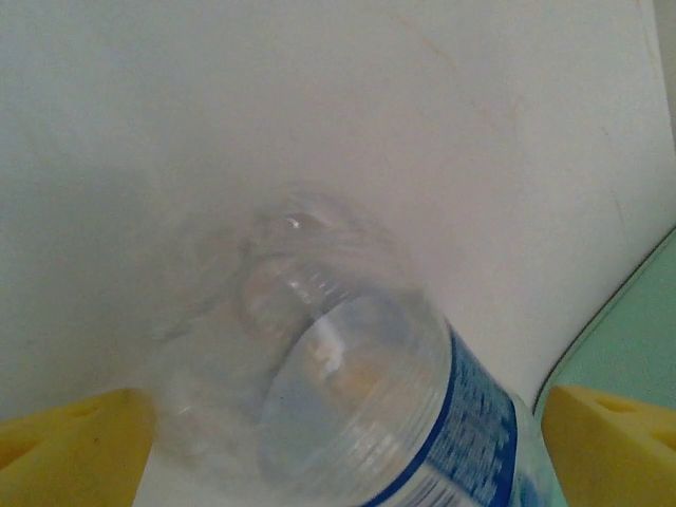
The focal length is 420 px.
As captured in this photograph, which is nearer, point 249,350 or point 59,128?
point 59,128

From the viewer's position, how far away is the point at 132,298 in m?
0.104

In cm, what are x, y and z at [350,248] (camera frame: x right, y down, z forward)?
(0.4, -0.1, 13.6)

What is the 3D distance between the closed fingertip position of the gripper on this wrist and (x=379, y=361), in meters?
0.040

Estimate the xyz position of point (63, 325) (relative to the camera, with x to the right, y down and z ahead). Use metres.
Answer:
(-0.064, 0.017, 0.096)

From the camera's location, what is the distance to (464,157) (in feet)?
0.520

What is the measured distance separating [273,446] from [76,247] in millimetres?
76

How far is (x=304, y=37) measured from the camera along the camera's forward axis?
12.1 cm

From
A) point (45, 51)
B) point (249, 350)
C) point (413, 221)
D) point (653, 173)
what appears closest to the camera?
point (45, 51)

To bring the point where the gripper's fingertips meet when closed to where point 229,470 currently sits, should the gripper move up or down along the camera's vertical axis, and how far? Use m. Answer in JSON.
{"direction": "down", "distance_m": 0.029}

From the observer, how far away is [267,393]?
12.1 cm

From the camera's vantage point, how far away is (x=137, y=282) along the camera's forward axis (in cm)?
10.4

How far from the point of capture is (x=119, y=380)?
104mm

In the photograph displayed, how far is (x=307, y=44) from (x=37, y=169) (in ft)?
0.256

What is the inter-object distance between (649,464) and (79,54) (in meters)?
0.135

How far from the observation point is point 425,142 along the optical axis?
0.148 meters

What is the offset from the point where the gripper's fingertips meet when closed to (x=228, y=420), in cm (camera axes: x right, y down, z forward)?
(-3.3, 1.3, 2.4)

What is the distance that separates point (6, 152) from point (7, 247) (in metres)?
0.020

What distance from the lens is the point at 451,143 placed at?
154 mm

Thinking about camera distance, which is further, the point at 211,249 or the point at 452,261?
the point at 452,261

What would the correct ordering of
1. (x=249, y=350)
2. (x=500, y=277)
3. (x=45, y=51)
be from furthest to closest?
(x=500, y=277), (x=249, y=350), (x=45, y=51)

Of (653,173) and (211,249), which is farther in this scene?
(653,173)

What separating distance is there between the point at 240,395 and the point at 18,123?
0.280 ft

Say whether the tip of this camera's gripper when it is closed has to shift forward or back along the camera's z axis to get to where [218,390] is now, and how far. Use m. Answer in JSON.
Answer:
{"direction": "forward", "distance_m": 0.022}

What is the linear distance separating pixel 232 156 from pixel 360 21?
6.1 cm

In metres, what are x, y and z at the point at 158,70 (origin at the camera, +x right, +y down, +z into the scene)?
(-0.044, -0.045, 0.102)

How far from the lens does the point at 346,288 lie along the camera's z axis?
136 mm
